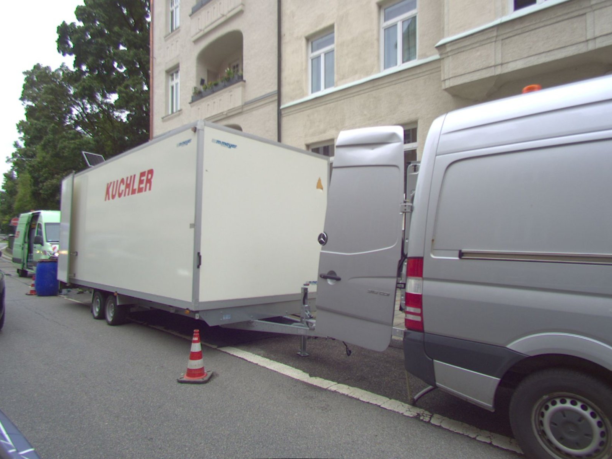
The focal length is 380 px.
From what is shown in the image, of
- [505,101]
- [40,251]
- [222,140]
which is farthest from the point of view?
[40,251]

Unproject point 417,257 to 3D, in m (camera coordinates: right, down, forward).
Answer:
(0.89, 0.21, 3.07)

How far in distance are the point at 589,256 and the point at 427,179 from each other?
1.18 meters

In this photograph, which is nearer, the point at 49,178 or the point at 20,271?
the point at 20,271

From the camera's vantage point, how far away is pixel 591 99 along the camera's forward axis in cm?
248

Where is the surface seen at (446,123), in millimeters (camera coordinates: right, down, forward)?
(1133, -832, 3104)

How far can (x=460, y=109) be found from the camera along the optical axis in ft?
10.0

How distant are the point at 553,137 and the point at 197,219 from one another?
3.61 metres

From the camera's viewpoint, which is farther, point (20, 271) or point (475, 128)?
point (20, 271)

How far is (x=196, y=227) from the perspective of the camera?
4.54 m

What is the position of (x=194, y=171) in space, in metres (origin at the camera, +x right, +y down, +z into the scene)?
(-1.36, -0.70, 4.65)

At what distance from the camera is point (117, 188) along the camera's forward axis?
6.41m

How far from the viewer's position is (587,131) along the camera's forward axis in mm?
2435

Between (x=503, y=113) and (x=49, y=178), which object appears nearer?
(x=503, y=113)

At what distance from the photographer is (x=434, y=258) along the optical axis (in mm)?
2977

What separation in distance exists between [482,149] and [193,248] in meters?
3.28

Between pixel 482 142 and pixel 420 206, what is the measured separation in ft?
2.12

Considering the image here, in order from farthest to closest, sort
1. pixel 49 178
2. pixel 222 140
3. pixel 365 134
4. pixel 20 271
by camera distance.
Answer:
pixel 49 178
pixel 20 271
pixel 222 140
pixel 365 134

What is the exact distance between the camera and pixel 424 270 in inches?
119

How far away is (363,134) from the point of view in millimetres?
3560

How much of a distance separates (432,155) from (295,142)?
2895 mm

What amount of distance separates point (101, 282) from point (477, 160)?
639cm

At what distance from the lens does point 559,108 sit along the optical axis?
8.45 feet
